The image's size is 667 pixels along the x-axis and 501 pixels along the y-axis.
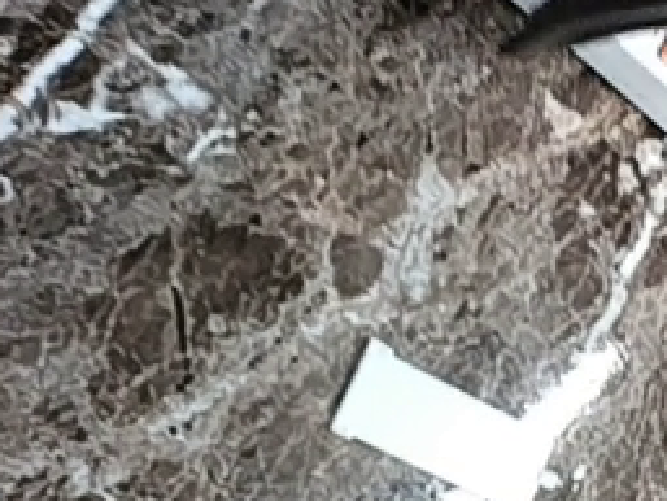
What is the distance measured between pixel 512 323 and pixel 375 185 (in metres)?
0.055

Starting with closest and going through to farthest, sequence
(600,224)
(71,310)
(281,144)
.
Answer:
(71,310) < (281,144) < (600,224)

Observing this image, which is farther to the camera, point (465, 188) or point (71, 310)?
point (465, 188)

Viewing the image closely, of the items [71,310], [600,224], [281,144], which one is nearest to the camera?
[71,310]

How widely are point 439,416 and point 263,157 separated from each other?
8.4 cm

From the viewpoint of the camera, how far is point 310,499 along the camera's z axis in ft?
0.725

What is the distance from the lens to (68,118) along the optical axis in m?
0.224

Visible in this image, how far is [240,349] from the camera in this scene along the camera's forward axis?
224mm

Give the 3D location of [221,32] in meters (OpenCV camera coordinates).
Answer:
(-0.031, -0.061, 0.242)

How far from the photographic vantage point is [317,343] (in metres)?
0.231

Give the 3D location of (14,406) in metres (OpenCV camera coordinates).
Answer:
(-0.077, 0.038, 0.205)

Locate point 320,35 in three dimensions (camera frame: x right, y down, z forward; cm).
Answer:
(-0.4, -6.2, 25.1)

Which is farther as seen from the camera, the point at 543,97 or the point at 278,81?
the point at 543,97

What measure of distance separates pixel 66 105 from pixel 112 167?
2.1 centimetres

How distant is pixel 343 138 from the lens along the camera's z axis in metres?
0.246

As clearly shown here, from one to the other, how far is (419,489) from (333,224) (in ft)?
0.244

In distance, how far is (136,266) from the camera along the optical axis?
22.1 cm

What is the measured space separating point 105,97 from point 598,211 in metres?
0.149

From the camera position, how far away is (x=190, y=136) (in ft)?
0.764

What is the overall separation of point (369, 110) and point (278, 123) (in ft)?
0.089

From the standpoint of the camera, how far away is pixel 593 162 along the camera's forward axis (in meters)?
0.269

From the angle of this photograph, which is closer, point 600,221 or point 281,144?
point 281,144

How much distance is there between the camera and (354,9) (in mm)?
256
